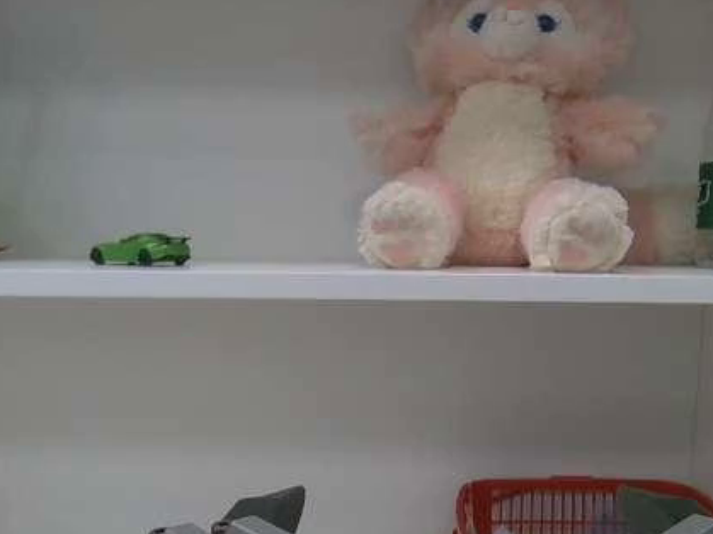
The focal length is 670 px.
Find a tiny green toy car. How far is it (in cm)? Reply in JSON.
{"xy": [147, 247], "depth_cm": 49.6}
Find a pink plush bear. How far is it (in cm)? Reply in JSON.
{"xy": [514, 56], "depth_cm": 53.6}
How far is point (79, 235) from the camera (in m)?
0.676
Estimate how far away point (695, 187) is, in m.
0.618
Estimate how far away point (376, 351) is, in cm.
69.4
